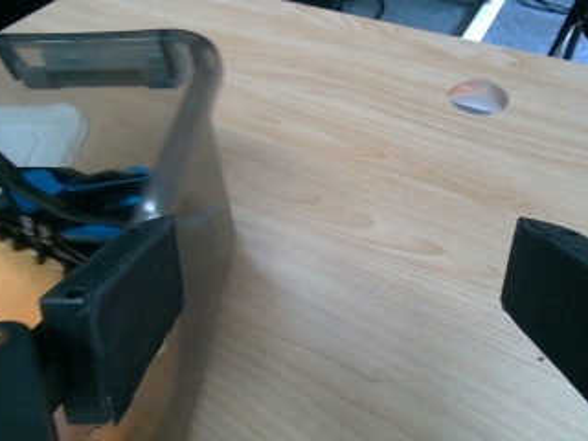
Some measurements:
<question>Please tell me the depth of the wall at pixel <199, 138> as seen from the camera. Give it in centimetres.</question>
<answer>Around 15.8 centimeters.</answer>
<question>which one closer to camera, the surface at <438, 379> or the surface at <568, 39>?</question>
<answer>The surface at <438, 379>.</answer>
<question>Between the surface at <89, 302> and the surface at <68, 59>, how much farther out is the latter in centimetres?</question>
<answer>Around 15.3 centimeters.</answer>
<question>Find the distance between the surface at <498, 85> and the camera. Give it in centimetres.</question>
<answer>Around 34.9 centimeters.</answer>
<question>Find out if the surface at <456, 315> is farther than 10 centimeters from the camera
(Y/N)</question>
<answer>Y.</answer>
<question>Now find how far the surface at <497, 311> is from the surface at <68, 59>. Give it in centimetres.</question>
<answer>Around 27.6 centimeters.</answer>
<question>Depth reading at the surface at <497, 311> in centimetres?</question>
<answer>Around 22.9 centimeters.</answer>
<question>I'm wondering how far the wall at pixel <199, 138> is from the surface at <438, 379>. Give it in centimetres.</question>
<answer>Around 17.2 centimeters.</answer>
